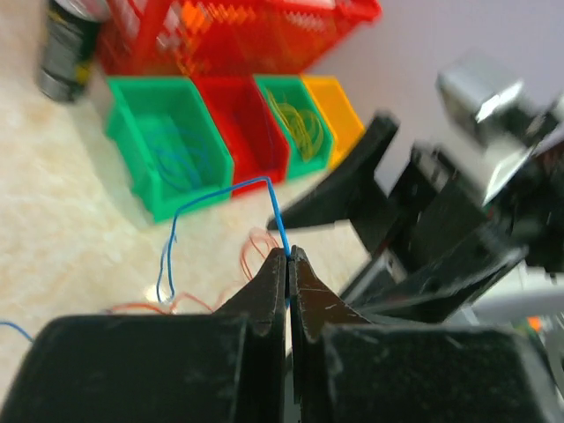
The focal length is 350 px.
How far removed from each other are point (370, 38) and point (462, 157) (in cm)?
63.3

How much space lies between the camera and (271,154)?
58.9cm

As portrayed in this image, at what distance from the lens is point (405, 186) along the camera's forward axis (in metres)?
0.255

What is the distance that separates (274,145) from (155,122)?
190 millimetres

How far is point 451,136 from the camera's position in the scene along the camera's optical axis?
0.705 feet

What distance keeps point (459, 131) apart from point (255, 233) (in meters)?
0.390

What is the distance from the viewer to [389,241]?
0.864ft

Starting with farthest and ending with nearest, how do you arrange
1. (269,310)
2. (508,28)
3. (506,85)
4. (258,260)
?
(508,28) > (258,260) > (506,85) > (269,310)

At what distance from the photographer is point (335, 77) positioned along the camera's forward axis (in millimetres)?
820

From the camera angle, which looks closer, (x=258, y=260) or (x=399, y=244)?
(x=399, y=244)

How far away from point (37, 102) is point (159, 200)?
0.674 ft

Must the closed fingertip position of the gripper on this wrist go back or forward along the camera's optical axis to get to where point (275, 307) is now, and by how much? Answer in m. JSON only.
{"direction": "back", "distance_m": 0.066}

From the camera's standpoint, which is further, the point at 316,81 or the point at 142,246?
the point at 316,81

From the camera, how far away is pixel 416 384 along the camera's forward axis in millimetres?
30

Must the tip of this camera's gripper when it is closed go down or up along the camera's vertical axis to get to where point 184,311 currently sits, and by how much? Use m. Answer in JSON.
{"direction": "down", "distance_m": 0.109}

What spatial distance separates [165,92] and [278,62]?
221 millimetres

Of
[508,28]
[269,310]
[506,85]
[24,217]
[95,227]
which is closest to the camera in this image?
[269,310]

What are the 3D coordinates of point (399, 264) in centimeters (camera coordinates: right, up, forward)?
(8.4, -3.9, 25.6)

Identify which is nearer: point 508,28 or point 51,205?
point 51,205

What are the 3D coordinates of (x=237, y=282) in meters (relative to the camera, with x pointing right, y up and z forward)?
(-0.072, -0.102, 0.502)

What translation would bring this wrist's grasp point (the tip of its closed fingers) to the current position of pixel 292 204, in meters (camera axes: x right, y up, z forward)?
(0.003, 0.025, 0.112)

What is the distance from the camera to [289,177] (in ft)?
1.984

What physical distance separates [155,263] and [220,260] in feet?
0.307

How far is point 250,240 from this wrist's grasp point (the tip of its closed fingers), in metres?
0.402

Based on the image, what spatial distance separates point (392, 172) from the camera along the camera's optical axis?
0.818 metres

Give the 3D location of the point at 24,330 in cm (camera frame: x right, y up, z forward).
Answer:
(-26.3, -11.9, 34.1)

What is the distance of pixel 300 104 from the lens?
665 mm
